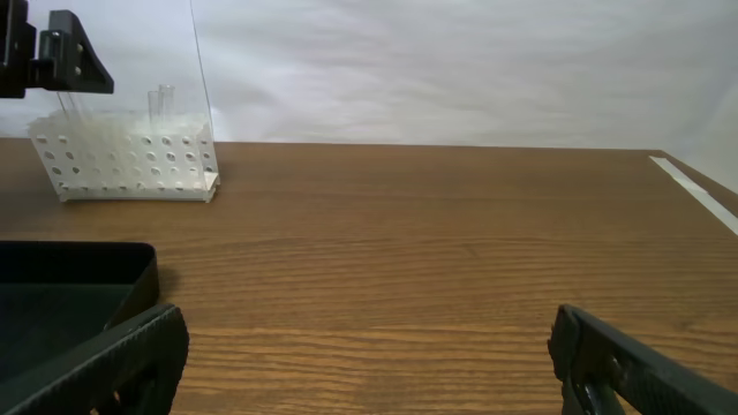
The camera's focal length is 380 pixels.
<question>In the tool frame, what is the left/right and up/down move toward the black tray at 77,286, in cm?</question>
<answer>Move the gripper 26.0 centimetres to the left and 14.2 centimetres down.</answer>
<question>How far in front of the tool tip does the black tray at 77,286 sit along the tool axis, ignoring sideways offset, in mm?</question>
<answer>182 millimetres more.</answer>
